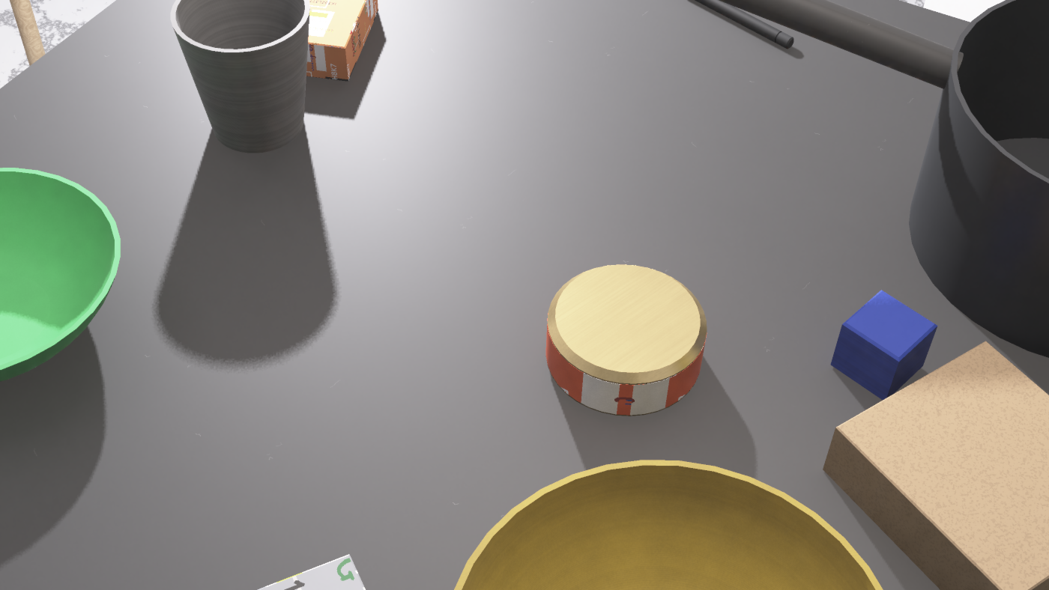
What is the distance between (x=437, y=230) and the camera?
813mm

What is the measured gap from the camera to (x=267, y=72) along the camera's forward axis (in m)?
0.80

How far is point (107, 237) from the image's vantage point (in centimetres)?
75.2

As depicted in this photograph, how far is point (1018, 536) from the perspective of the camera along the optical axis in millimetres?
631

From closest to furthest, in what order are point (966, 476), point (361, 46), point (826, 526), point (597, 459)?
point (826, 526), point (966, 476), point (597, 459), point (361, 46)

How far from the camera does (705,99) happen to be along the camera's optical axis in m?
0.90

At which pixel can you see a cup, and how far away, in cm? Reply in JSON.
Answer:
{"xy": [249, 79], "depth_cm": 80.4}

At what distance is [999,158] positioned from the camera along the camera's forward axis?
0.70 metres

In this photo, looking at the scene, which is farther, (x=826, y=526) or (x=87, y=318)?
(x=87, y=318)

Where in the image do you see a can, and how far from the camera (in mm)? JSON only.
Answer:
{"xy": [625, 340], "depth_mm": 711}

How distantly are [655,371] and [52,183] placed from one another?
35.9 centimetres

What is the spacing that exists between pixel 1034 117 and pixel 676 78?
0.23 meters

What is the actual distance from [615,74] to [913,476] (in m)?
0.38

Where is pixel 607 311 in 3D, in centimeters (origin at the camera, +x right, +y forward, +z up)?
(4.4, 72.4, -0.9)

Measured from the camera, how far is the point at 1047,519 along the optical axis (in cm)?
63.8

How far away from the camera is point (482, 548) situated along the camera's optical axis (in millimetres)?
584

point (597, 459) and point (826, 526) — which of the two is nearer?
point (826, 526)

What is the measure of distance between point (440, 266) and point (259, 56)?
16.1cm

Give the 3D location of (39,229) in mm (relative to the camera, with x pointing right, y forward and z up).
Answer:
(-279, 783, 38)
